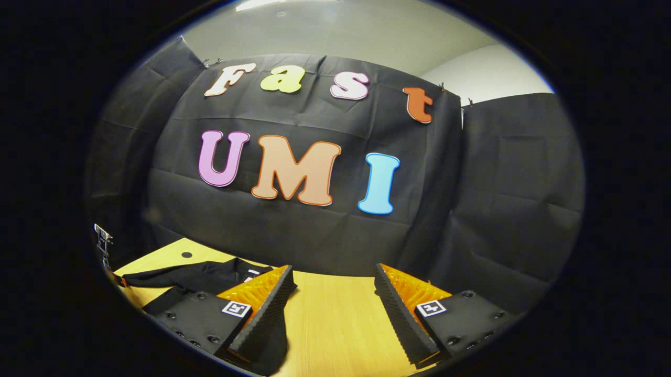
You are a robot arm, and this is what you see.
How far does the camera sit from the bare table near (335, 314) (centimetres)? 45.8cm
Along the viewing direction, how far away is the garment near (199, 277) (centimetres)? 42.5cm
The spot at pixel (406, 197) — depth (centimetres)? 77.3cm
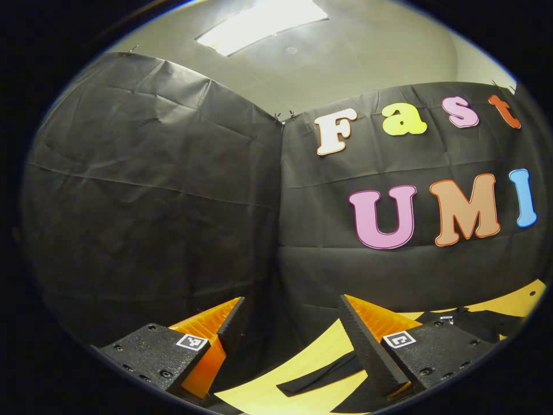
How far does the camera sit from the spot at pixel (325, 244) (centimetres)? 85.1cm
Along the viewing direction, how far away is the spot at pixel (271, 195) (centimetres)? 99.5cm
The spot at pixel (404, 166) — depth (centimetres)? 64.5cm
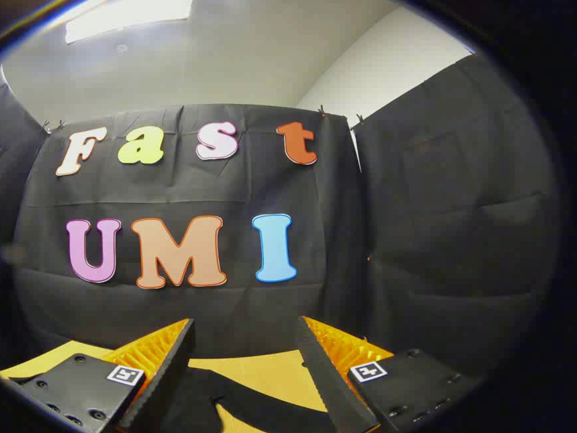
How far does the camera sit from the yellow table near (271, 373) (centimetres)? 55.1cm
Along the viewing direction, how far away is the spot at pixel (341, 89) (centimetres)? 165.7cm
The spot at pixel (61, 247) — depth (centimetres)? 55.0cm
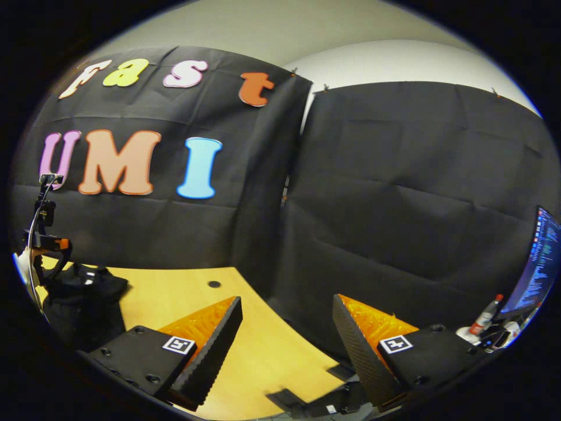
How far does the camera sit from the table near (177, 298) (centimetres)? 53.0cm
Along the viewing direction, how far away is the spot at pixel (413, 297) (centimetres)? 55.0cm
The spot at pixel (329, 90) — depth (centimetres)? 99.6cm
